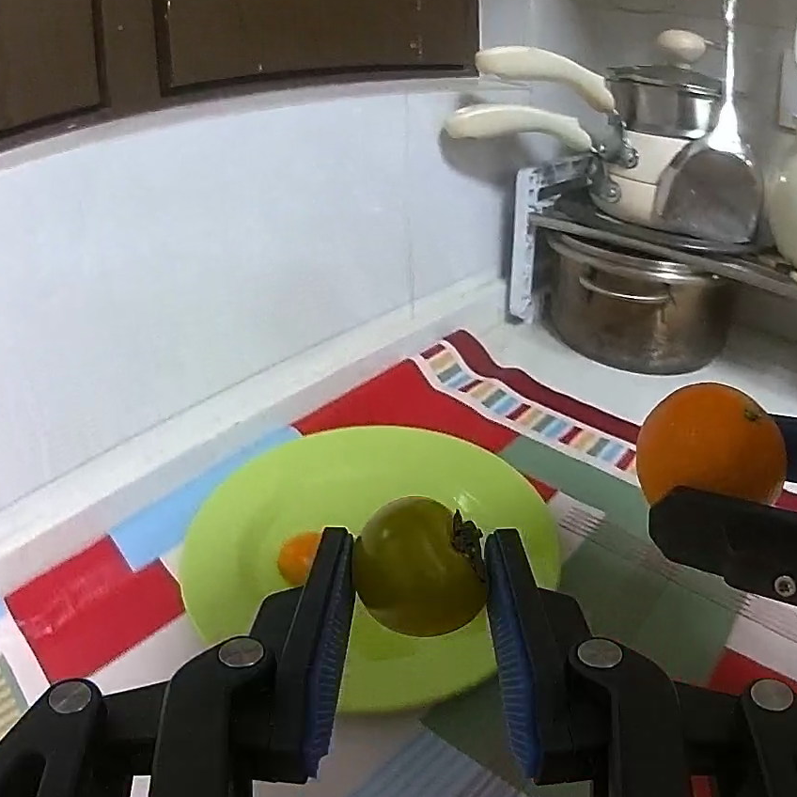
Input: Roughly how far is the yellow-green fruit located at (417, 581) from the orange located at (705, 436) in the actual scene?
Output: About 7cm.
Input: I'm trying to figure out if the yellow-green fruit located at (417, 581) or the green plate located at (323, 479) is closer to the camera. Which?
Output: The yellow-green fruit.
